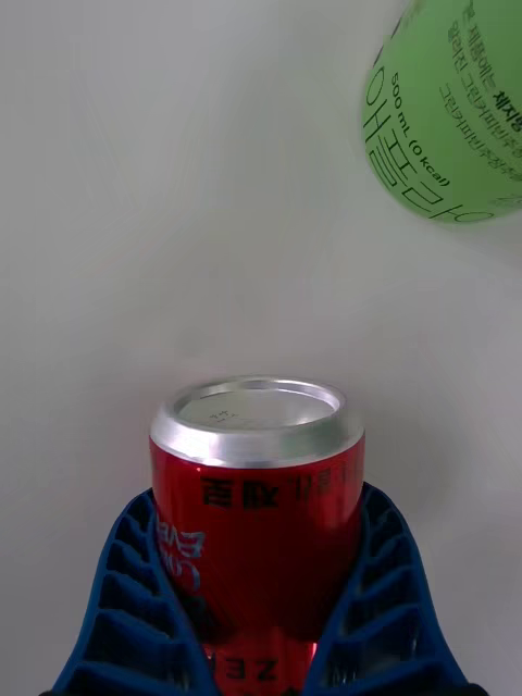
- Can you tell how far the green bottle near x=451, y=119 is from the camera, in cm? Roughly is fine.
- 9 centimetres
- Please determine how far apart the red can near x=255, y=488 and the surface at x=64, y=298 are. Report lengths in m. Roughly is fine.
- 0.09 metres
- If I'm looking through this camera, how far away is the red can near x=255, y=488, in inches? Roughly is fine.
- 3 inches
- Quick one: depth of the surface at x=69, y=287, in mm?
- 132 millimetres
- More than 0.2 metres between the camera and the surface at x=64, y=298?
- no
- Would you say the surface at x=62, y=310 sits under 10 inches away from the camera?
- yes
